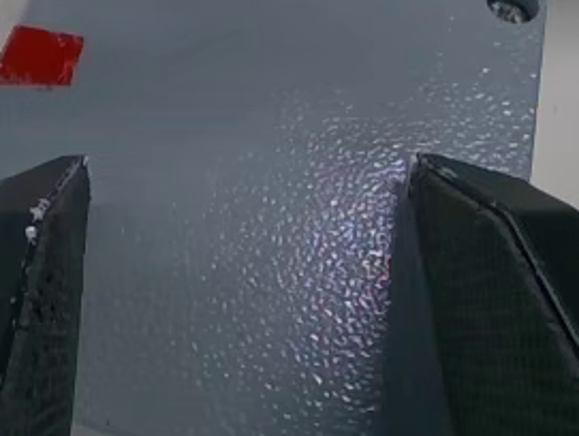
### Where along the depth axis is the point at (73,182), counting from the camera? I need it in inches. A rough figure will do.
The camera is 3 in from the point at (73,182).

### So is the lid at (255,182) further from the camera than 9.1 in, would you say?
No.

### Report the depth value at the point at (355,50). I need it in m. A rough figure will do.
About 0.11 m.

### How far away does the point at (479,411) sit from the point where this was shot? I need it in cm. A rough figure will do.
Around 8 cm.

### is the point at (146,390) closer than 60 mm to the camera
No.

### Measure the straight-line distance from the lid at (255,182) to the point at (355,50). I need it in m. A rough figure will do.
Around 0.02 m, point to point.

